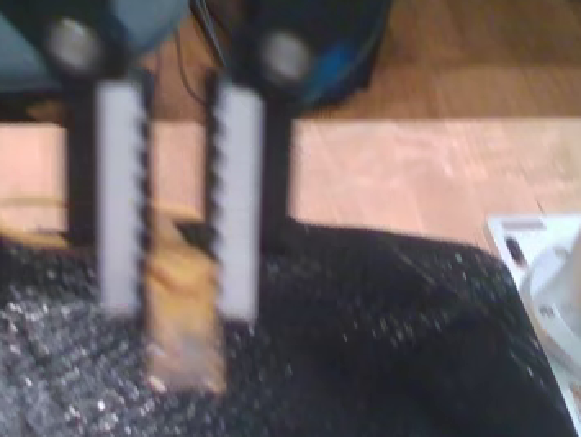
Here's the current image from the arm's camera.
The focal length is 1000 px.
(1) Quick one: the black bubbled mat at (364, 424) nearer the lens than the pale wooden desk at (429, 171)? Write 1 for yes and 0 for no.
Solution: 1
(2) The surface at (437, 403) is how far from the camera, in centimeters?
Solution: Estimated at 46 cm.
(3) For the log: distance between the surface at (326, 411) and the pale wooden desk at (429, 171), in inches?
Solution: Roughly 11 in in a straight line.
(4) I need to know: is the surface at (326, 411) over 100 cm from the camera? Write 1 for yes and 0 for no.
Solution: 0
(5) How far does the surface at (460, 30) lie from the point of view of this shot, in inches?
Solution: Depth: 87 in.
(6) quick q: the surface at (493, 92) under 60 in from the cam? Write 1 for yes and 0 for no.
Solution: 0
